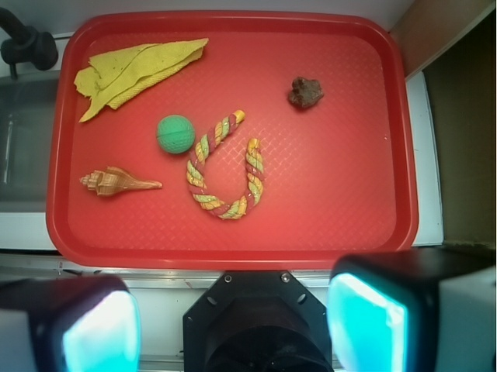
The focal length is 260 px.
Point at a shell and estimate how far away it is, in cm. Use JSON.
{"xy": [117, 184], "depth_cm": 26.0}
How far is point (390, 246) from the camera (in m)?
0.266
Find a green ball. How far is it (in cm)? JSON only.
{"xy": [176, 134], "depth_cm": 25.0}
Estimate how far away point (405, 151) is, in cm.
26.9
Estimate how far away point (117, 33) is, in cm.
29.8
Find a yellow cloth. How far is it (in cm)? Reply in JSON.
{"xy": [133, 70], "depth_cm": 28.0}
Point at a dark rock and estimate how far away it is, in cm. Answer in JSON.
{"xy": [307, 92], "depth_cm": 26.4}
